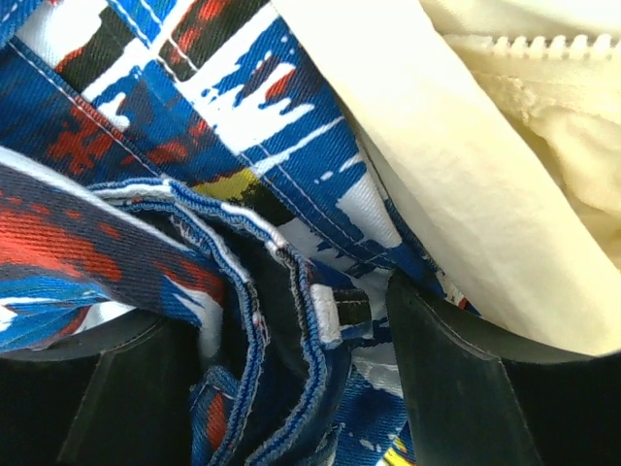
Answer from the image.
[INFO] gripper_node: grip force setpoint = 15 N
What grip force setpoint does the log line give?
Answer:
15 N
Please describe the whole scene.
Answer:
Two dark gripper fingers at the bottom are closing around a bunched piece of blue, white, red and black patterned fabric with stitched seams. A cream-coloured fabric item with a zip lies at the upper right.
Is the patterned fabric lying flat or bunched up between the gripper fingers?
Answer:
Bunched up
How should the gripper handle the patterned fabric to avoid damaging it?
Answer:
Grip it firmly but pull gently.
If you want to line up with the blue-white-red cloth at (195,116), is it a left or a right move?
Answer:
left
